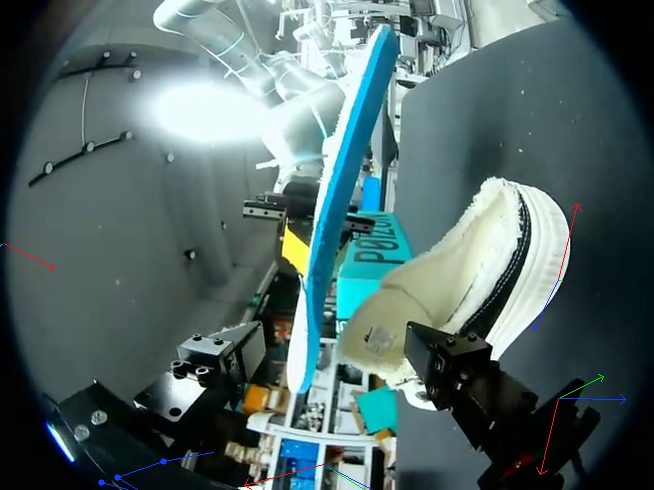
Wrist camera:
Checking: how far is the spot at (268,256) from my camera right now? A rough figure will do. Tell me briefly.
About 14 feet.

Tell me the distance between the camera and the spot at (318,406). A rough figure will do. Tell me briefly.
That's 6 feet.

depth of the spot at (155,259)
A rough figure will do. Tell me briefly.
7 feet from the camera.

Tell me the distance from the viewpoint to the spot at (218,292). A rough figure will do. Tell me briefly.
I'd say 10 feet.

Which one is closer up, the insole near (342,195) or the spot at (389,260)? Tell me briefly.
I'd say the insole near (342,195).

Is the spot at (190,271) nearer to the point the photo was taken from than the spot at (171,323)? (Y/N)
N

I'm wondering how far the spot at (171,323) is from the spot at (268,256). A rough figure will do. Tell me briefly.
Best guess: 8 feet.

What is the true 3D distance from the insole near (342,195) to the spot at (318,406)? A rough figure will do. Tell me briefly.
Roughly 8 feet.

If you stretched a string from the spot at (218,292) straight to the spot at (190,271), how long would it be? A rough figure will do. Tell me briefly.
Best guess: 2 feet.

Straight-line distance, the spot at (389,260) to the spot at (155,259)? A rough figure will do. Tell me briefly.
The distance is about 9 feet.

